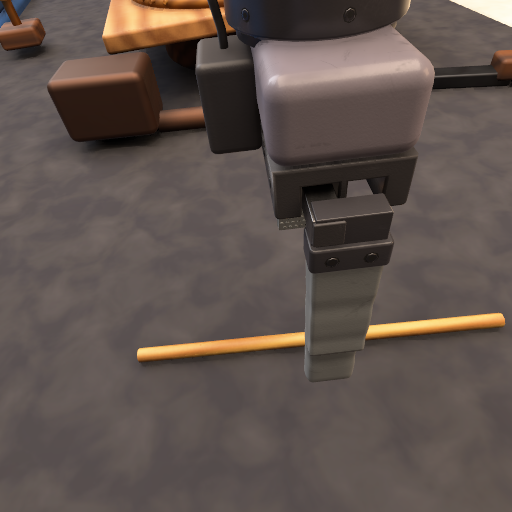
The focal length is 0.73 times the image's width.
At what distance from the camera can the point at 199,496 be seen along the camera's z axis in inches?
9.92

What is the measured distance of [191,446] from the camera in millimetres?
274

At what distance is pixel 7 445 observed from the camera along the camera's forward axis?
0.936 feet

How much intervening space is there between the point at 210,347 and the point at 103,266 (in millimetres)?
167

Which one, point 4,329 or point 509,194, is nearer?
point 4,329

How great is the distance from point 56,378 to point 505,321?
382 mm

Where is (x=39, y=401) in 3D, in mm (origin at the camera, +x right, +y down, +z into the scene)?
(-176, 118, 307)

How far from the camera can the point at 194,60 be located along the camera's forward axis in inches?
27.84

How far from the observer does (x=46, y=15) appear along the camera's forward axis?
3.729ft

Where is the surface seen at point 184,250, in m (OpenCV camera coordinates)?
(-0.077, -0.006, 0.410)

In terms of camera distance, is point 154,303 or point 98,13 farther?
point 98,13

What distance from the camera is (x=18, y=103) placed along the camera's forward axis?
2.342ft

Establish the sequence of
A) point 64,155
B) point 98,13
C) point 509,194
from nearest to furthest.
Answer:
point 509,194 < point 64,155 < point 98,13

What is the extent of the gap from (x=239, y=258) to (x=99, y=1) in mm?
1235

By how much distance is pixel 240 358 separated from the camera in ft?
1.042

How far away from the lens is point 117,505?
0.828ft

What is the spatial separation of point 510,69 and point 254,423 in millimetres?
631

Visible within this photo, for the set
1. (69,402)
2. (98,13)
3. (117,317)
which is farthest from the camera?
(98,13)

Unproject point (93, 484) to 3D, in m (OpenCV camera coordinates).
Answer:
(-0.113, 0.158, 0.262)

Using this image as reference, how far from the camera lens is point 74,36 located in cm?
97.0

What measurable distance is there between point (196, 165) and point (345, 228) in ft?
1.422

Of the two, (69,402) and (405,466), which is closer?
(405,466)

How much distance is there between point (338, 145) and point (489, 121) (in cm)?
54.1
